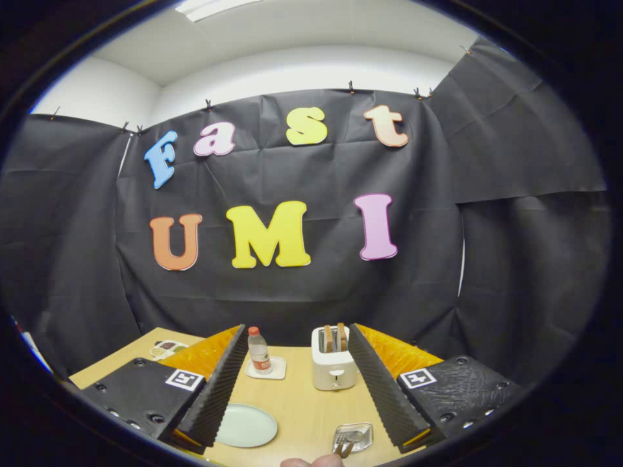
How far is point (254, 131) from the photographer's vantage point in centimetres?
88.2

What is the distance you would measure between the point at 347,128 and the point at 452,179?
0.564 metres

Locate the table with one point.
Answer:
(300, 403)

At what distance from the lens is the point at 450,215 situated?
76.9cm

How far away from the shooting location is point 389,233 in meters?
0.825

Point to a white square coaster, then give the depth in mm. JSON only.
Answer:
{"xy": [275, 370], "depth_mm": 556}

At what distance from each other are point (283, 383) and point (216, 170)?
103.3cm

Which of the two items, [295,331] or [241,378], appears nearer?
[241,378]

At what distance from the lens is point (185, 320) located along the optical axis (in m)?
0.823

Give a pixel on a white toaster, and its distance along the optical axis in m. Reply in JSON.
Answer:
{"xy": [333, 366], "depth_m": 0.417}

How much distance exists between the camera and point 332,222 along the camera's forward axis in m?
0.854

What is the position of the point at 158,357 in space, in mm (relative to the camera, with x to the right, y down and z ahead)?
(-583, 549, 485)

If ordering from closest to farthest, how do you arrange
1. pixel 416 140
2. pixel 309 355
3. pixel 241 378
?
pixel 241 378 < pixel 309 355 < pixel 416 140

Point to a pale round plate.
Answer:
[246,426]

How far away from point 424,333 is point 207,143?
1.531m

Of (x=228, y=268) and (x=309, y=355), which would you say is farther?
(x=228, y=268)

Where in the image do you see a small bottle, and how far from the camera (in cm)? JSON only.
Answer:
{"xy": [258, 350], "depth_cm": 51.3}

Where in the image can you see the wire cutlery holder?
(354, 436)

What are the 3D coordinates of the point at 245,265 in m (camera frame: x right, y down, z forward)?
(-0.281, 0.157, 0.855)

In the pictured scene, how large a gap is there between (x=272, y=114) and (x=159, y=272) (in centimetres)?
108.9

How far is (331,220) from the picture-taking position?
85.4 cm

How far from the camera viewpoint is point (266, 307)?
0.838 m

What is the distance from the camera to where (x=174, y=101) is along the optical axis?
0.968m
